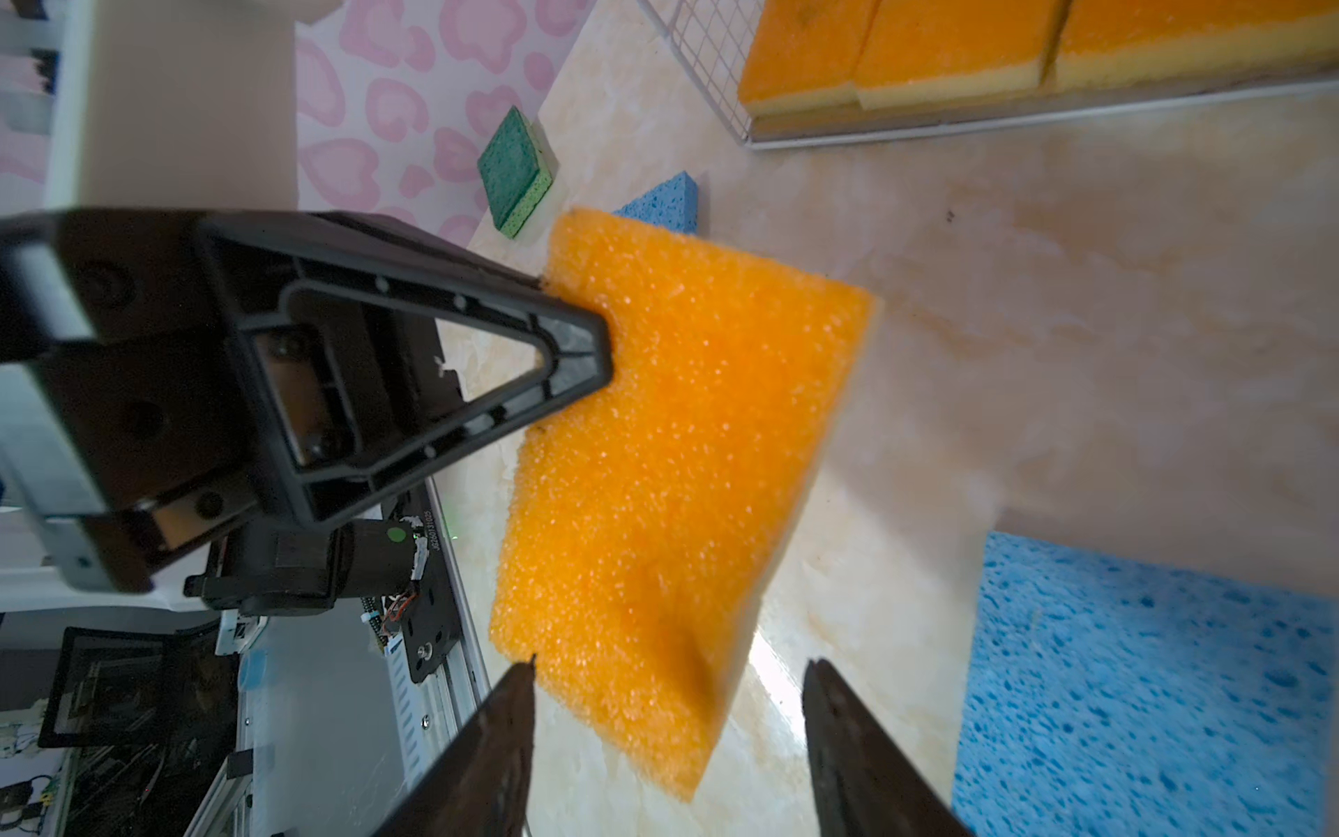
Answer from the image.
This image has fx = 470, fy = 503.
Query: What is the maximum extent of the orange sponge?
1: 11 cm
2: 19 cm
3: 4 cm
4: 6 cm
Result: 1: 11 cm
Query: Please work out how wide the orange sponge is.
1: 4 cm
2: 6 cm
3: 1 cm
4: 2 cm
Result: 2: 6 cm
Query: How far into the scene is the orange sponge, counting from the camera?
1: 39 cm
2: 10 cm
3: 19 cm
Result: 2: 10 cm
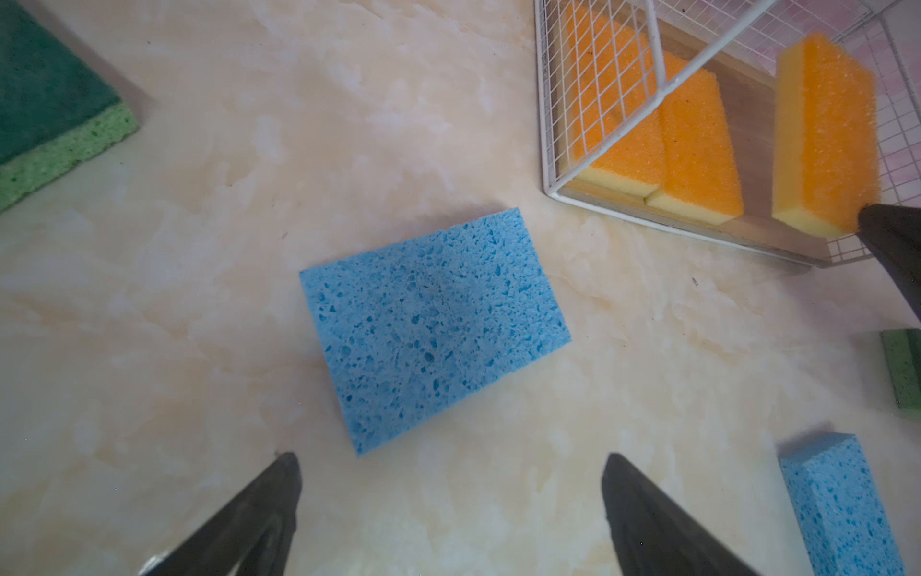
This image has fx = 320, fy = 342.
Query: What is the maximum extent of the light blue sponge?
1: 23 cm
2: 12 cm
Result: 2: 12 cm
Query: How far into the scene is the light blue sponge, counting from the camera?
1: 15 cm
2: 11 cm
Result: 1: 15 cm
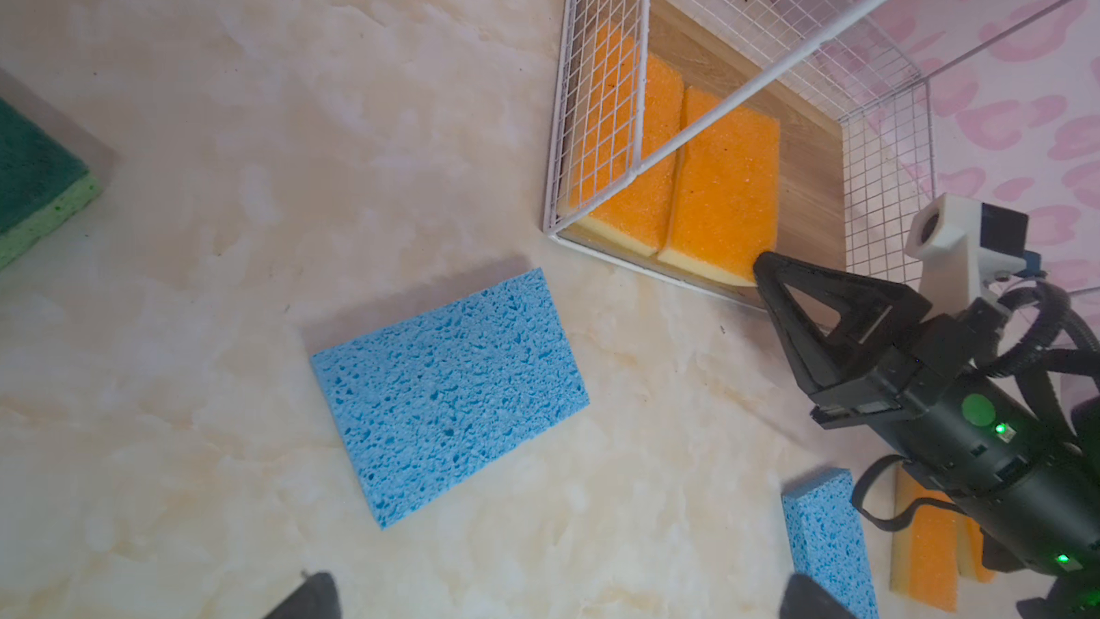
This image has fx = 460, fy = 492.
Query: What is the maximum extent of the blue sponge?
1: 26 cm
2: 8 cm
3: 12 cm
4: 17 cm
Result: 3: 12 cm
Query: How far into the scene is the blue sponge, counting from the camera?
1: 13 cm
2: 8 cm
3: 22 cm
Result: 3: 22 cm
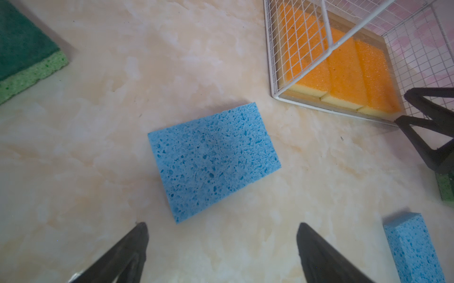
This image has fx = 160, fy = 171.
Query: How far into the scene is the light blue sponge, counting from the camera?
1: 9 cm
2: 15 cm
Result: 2: 15 cm
